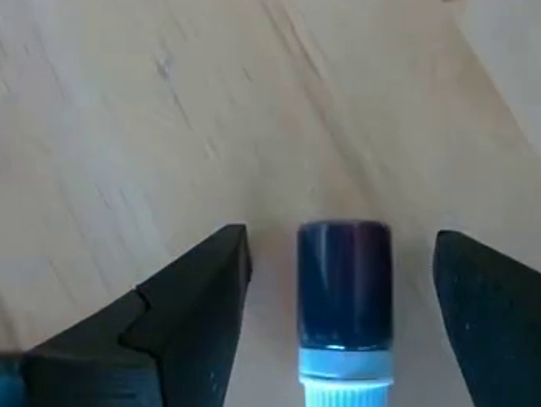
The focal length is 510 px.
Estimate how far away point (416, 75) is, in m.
0.13
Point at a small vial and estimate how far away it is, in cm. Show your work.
Location: (344, 247)
Edge pixels: (299, 333), (391, 333)
Size in pixels = 391 - 299 = 92 px
Real size ≈ 1.7 cm
Depth = focal length · real size / size in pixels = 510 · 1.7 / 92 = 9.4 cm
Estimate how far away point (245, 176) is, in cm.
11.4
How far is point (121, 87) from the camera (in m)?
0.12
